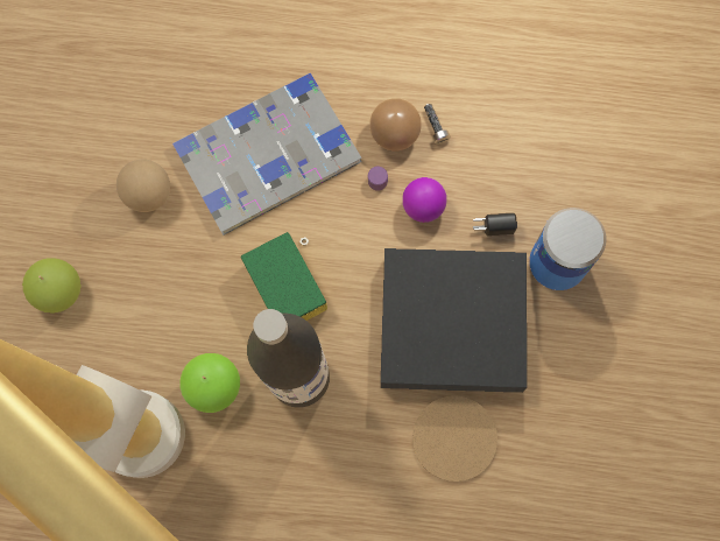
The bottle near <288, 358> — depth?
Answer: 90.1 centimetres.
What's the depth of the box near <454, 321> in this frame?
Answer: 109.6 centimetres.
Tell me the distance from the viewpoint to the plug near <498, 224>.
Answer: 113.9 centimetres.
